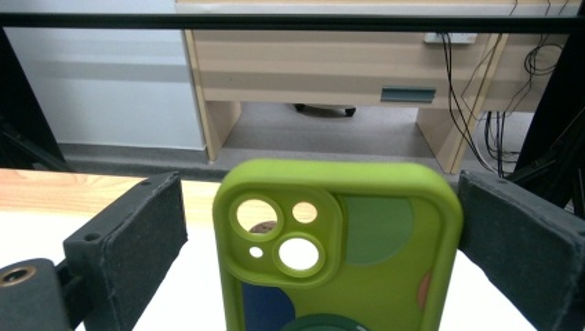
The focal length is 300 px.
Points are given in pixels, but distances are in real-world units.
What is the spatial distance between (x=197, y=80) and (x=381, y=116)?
1.196 meters

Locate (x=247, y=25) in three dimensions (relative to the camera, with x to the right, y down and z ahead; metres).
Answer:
(-0.125, -0.406, 0.862)

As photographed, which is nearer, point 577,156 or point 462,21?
point 462,21

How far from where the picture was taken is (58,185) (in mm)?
369

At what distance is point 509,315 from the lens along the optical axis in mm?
207

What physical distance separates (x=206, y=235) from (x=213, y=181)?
3.787 feet

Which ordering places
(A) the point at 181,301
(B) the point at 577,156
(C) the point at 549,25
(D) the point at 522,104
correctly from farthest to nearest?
(D) the point at 522,104 > (B) the point at 577,156 > (C) the point at 549,25 > (A) the point at 181,301

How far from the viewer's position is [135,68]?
1.273 meters

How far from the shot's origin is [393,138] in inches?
67.49

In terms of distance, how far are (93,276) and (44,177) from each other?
42.5 cm

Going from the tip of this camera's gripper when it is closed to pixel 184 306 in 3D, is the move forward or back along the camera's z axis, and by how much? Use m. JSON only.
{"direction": "forward", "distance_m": 0.106}

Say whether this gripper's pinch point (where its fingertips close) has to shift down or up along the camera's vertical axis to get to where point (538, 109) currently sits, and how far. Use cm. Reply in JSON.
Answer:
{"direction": "up", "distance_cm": 19.1}

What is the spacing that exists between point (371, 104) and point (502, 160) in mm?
697

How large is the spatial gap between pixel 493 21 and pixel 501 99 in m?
0.526

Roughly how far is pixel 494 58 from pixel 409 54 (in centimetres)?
30.9

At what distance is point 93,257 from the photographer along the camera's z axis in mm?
60

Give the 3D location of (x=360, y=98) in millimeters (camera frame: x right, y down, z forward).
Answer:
(298, -286, 1272)

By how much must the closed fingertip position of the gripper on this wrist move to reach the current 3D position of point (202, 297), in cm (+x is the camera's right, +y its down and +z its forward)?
(-7.6, 9.1, 11.3)

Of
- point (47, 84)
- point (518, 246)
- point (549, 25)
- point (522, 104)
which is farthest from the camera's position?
point (47, 84)

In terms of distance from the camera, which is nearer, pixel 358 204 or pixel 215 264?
pixel 358 204

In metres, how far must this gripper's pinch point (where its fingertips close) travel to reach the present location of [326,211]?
0.022

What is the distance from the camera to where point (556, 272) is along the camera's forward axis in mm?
63

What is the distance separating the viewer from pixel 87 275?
62mm

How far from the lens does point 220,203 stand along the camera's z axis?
0.086 meters

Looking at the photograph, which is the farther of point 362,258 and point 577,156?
point 577,156

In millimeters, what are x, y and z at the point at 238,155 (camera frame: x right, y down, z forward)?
(-279, -56, 1580)

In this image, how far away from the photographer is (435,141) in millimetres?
1566
